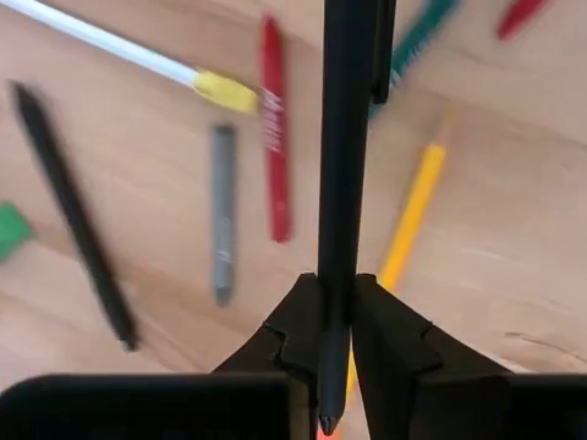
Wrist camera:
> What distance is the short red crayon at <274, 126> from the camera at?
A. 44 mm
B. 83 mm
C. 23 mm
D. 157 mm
D. 157 mm
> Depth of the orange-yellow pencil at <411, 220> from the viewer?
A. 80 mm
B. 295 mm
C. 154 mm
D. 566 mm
C. 154 mm
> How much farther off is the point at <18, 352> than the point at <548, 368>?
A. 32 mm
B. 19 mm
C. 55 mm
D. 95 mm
D. 95 mm
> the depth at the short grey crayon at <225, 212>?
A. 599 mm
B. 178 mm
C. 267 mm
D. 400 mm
B. 178 mm
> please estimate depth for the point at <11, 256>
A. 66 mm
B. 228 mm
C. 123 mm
B. 228 mm
